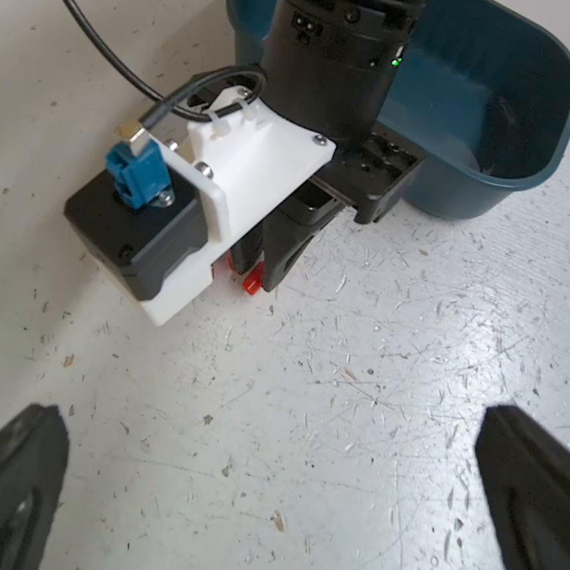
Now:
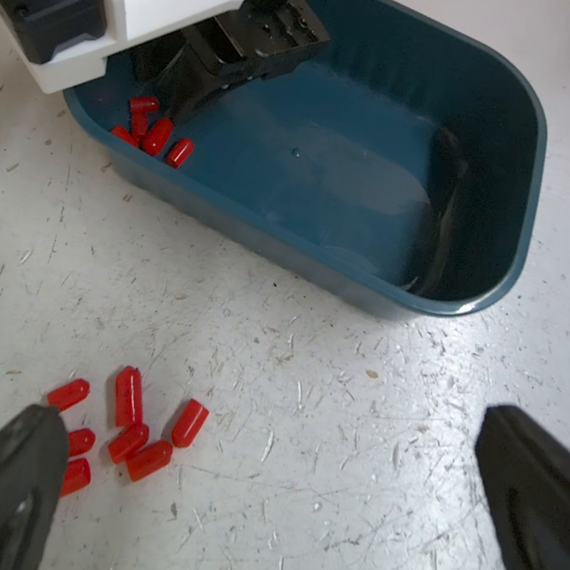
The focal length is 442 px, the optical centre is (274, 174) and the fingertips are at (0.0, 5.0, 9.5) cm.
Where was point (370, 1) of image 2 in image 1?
out of view
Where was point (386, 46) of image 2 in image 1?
[456, 26]
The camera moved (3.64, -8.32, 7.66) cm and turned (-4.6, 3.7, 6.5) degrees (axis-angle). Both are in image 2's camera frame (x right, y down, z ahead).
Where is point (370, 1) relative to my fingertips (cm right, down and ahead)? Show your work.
In image 1: out of view, so can't triangulate
Estimated depth: about 27.1 cm
Right of the camera: about 5.9 cm
Down from the camera: about -9.9 cm
Offset = (right, down, depth) - fingertips = (5.9, -9.9, 27.1) - (0.0, 5.0, 9.5) = (5.9, -14.9, 17.6) cm
Is that point where the fingertips would close? no
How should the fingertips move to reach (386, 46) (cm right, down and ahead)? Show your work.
In image 1: (456, 26)
Lens distortion: small
Corrected for the turn = (456, 26) rotated by (4.6, -3.7, -6.5) degrees = (409, -29)
Disparity in y = -29 - 46 = -75 px
Pixels from centre = -29 - 174 = -203 px
Depth = (focal length * move down - pixels from centre * move ahead) / disparity = (442 * (-8.32) - (-203) * 7.66) / (-75) = (-3677.44 - (-1554.98)) / (-75) = -2122.46 / (-75) = 28.3 cm
Right of the camera: about 7.2 cm
Down from the camera: about -7.7 cm
Offset = (right, down, depth) - fingertips = (7.2, -7.7, 28.3) - (0.0, 5.0, 9.5) = (7.2, -12.7, 18.8) cm
Is that point where the fingertips would close? no
